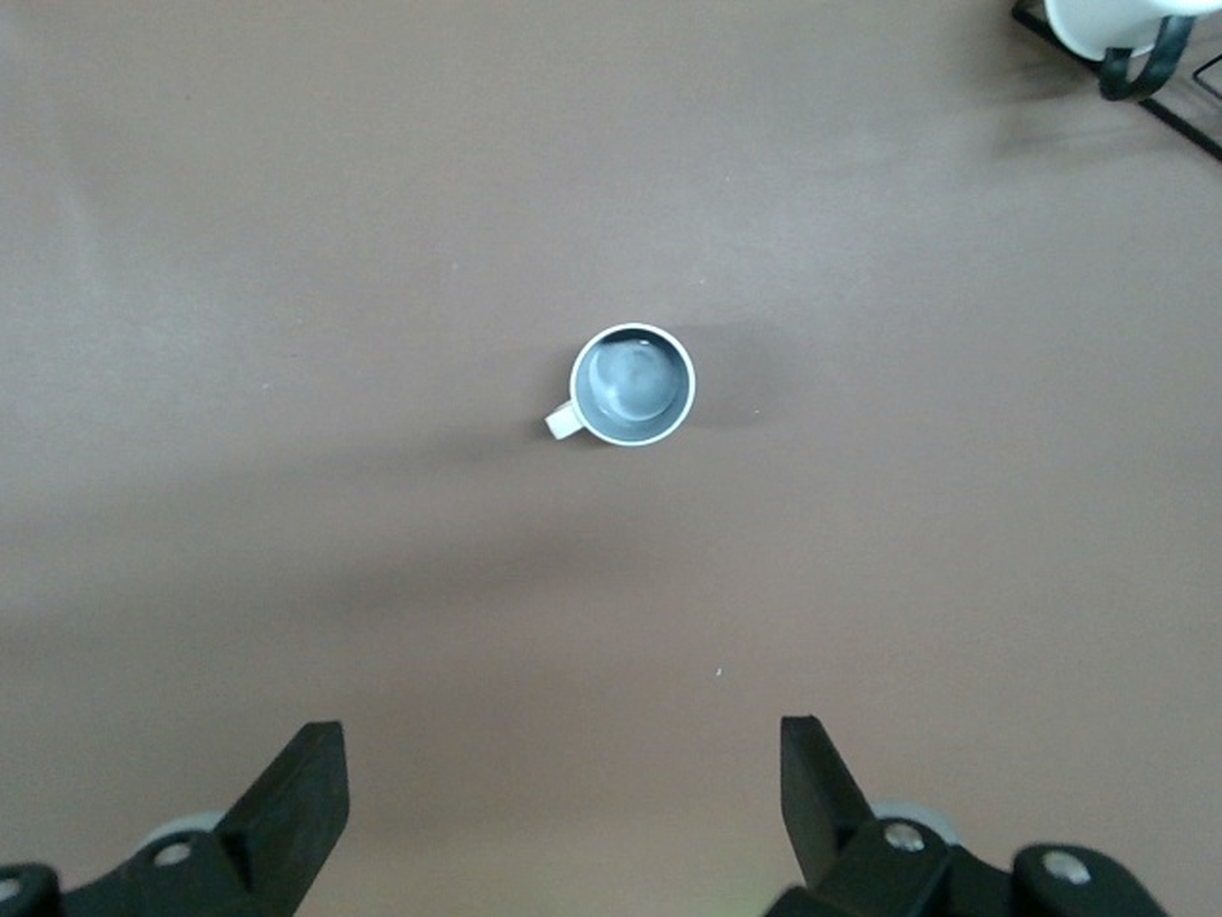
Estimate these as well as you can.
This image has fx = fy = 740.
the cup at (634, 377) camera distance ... 58.3 centimetres
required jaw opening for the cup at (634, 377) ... 9.4 centimetres
